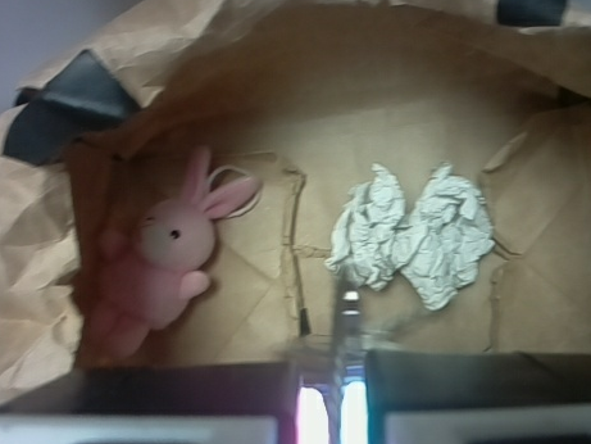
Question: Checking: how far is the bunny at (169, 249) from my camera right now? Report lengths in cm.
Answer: Approximately 19.8 centimetres.

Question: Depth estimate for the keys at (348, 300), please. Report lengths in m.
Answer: Around 0.214 metres.

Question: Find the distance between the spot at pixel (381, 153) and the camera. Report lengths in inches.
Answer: 8.7 inches or so.

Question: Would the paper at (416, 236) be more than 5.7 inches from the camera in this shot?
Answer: yep

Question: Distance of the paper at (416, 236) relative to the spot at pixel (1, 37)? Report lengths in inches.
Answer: About 8.1 inches.

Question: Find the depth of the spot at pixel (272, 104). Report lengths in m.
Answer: I'd say 0.222 metres.

